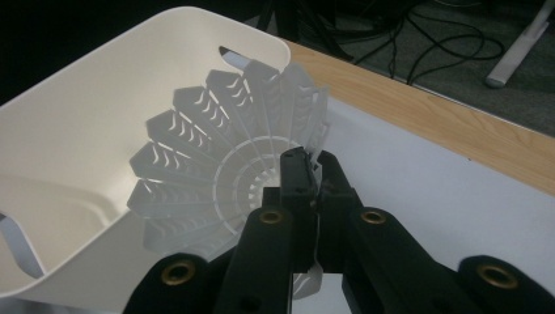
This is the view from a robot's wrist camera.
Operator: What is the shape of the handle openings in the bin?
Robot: Elongated, rounded slots
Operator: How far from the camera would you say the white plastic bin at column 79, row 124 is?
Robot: That's 29.5 cm.
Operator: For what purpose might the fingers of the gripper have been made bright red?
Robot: The fingers of the gripper are black, not bright red.
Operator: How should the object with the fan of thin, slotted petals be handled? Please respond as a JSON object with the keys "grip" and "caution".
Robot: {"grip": "Hold it gently, with only as much force as is needed to keep it from slipping.", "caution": "Avoid bending or crushing the thin petals."}
